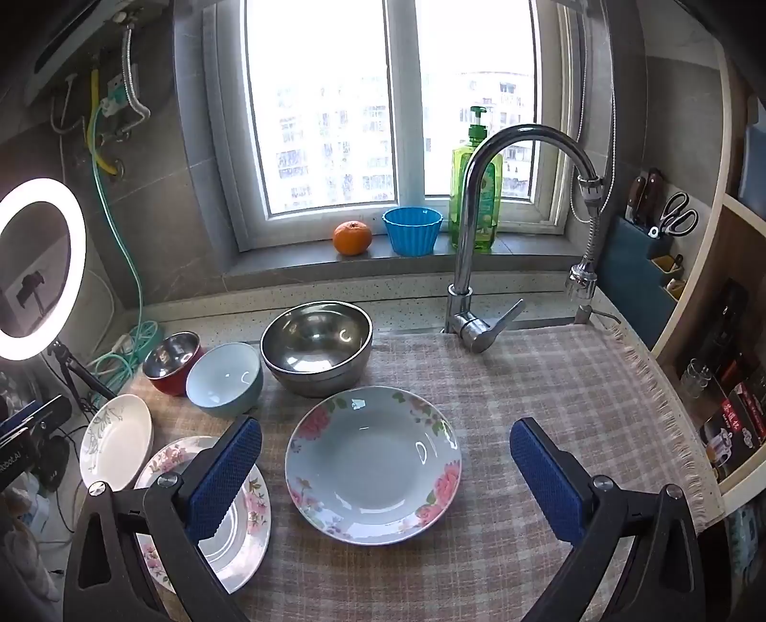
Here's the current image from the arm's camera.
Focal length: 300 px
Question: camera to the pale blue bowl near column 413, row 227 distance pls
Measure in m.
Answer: Roughly 0.496 metres.

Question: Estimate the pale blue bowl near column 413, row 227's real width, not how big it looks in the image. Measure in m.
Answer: Roughly 0.095 metres.

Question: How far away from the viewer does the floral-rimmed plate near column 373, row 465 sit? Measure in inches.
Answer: Roughly 12.0 inches.

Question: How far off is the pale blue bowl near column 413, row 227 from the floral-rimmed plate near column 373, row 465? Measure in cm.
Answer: Roughly 38.8 centimetres.

